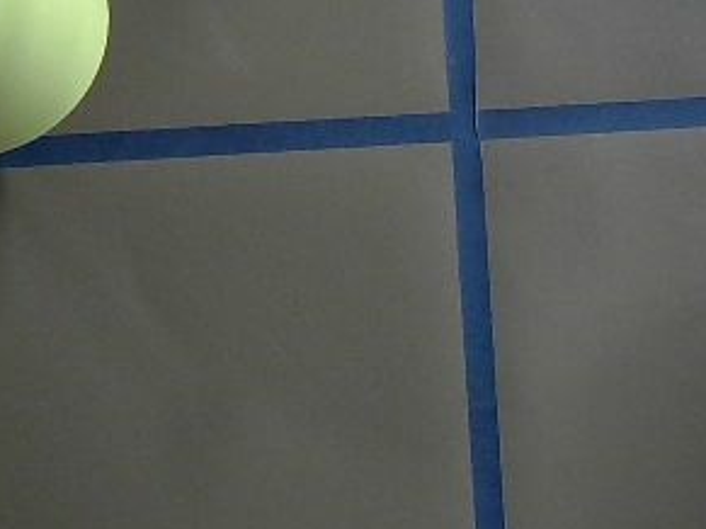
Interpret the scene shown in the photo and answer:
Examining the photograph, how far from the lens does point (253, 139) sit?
0.38 meters

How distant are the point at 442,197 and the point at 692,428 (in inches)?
4.49

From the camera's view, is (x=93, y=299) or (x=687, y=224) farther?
(x=93, y=299)

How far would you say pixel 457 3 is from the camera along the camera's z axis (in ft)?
1.21

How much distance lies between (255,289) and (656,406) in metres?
0.14

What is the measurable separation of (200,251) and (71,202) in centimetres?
4.5

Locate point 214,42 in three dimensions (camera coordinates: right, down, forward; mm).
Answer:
(-45, -73, 379)

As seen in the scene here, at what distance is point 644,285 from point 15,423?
0.21m

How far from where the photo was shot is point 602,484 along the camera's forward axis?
1.222 ft

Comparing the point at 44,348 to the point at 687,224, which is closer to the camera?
the point at 687,224

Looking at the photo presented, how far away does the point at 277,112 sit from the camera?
37.8 cm

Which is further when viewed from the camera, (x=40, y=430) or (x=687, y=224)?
(x=40, y=430)

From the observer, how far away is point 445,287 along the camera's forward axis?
14.76 inches

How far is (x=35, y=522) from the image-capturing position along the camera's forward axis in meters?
0.40

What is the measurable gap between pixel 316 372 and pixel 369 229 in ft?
0.17

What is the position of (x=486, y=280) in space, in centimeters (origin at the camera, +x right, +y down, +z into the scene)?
(4.4, 0.5, 37.3)

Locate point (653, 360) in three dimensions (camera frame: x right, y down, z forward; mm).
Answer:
(100, 32, 368)

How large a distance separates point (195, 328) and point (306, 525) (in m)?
0.07

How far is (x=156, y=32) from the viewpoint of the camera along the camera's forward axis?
38.1cm

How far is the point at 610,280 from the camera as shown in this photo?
0.37 metres

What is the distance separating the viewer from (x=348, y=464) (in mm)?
382
